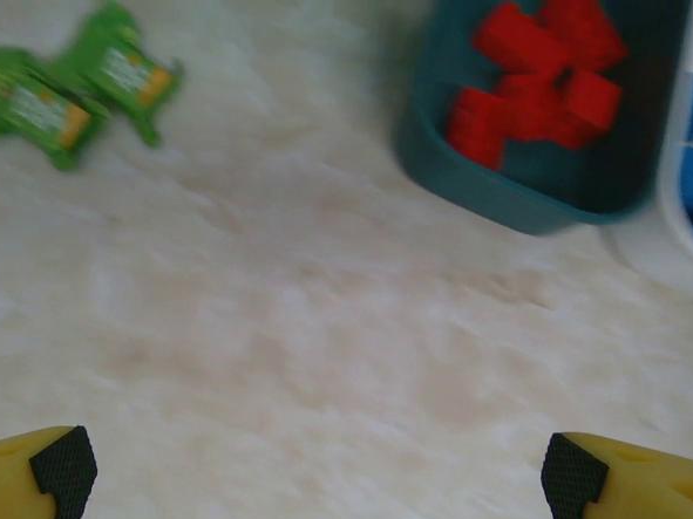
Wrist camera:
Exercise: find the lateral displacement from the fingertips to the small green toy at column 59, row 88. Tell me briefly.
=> About 0.159 m left.
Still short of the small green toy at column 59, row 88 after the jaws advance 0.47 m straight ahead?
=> no
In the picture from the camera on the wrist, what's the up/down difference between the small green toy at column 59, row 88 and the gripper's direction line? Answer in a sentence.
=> The small green toy at column 59, row 88 is 0.058 m up.
